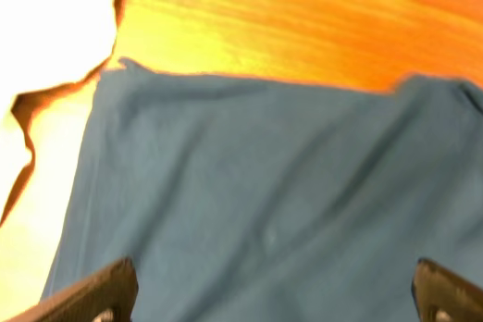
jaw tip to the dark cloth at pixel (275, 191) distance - 19 cm
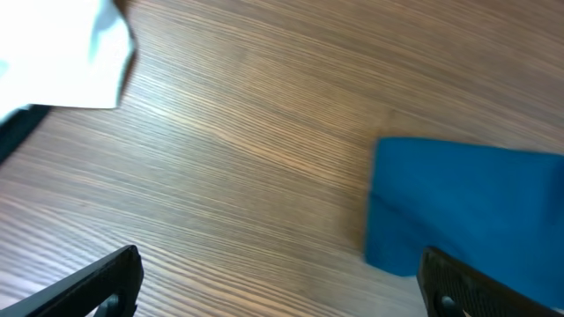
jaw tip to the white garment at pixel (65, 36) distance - 28 cm
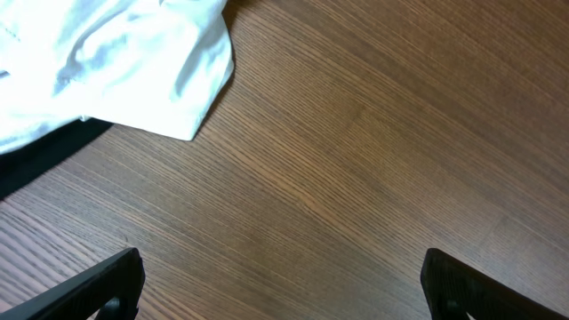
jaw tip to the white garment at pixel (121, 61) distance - 18 cm
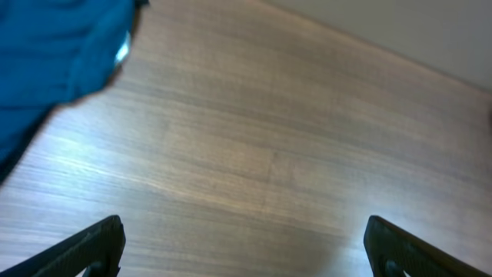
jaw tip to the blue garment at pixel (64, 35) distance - 37 cm
